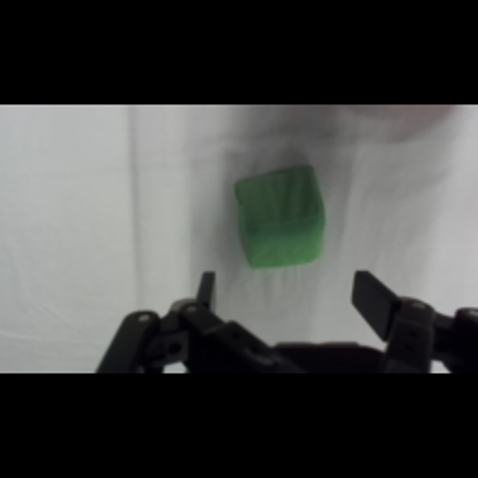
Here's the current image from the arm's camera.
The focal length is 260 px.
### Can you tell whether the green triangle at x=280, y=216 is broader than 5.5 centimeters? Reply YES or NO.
YES.

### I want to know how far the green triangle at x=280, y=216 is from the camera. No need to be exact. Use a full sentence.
The range from the camera to the green triangle at x=280, y=216 is 0.24 meters.

